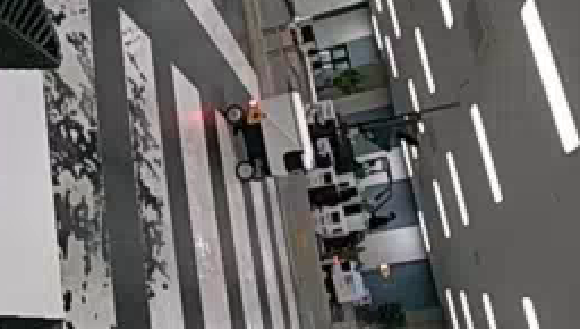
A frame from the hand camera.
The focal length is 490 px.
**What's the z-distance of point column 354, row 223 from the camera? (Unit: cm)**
That's 1010.6 cm.

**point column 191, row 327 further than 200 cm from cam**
yes

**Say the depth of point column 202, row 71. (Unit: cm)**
The depth is 427.8 cm.

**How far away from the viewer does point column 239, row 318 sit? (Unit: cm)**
Estimated at 371.0 cm.

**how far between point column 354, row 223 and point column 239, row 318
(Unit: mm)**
I get 6612 mm.

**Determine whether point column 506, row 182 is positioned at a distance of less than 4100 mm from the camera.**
no

